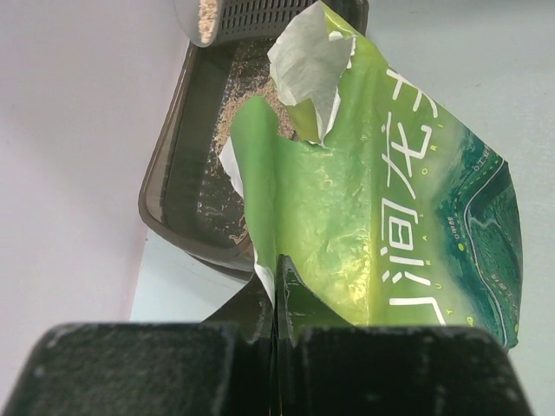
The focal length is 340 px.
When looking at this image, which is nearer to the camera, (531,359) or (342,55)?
(342,55)

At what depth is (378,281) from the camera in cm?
16.6

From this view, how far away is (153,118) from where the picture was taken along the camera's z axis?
1.991 feet

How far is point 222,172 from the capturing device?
20.42 inches

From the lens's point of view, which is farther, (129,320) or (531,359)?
(129,320)

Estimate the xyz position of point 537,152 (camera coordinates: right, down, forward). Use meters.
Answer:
(0.226, -0.051, 0.295)

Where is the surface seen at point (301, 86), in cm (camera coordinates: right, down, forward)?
(1.1, -6.8, 18.5)

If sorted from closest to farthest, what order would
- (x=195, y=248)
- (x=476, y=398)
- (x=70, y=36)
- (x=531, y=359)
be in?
(x=476, y=398) → (x=531, y=359) → (x=195, y=248) → (x=70, y=36)

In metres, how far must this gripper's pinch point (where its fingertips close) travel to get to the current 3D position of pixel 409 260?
0.08

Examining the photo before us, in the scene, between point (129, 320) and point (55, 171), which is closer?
point (55, 171)

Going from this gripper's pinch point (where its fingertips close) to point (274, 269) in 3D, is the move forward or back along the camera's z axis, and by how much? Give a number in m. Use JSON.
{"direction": "back", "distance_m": 0.032}

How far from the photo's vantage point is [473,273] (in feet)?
0.66

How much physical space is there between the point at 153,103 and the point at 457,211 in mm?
550

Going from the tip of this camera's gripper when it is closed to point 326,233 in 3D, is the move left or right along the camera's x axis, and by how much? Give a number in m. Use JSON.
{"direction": "right", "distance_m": 0.024}

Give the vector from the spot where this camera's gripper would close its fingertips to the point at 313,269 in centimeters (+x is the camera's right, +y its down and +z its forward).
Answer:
(1.7, 1.0, 0.7)

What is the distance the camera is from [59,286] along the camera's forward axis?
534 millimetres

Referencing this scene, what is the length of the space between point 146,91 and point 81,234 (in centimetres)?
26.7

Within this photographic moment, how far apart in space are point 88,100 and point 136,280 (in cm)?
32.2

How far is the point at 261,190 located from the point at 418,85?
1.021 ft

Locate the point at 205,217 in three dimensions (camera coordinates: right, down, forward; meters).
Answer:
(-0.117, 0.010, 0.524)

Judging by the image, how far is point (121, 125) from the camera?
56.4cm

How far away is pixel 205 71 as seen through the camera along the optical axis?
0.48 metres

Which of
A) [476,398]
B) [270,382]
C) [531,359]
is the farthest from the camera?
[531,359]

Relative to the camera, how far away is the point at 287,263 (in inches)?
4.99

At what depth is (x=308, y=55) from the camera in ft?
0.59

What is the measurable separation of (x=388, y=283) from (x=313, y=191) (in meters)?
0.06

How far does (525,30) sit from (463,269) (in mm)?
259
